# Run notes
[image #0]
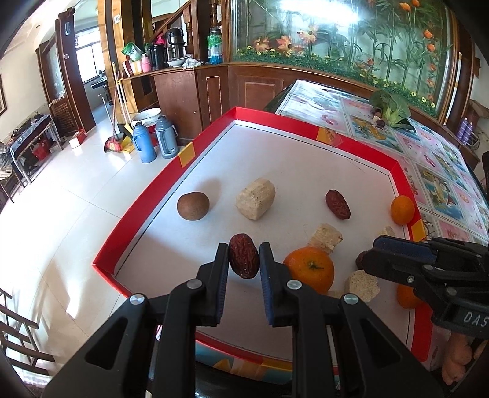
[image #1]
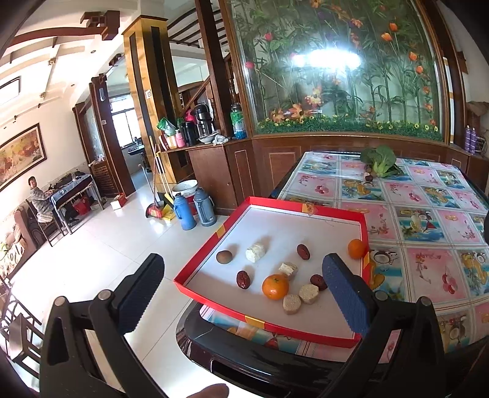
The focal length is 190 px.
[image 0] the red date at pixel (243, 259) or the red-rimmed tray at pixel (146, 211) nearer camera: red date
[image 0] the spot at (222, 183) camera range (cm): 18.0
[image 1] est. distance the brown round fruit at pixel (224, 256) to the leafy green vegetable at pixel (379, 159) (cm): 53.7
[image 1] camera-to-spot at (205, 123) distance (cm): 173.5
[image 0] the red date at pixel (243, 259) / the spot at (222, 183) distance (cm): 9.1
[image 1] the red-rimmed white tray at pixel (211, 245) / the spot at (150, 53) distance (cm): 224.7
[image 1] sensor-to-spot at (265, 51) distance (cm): 114.8
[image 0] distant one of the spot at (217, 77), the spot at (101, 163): spot at (101, 163)
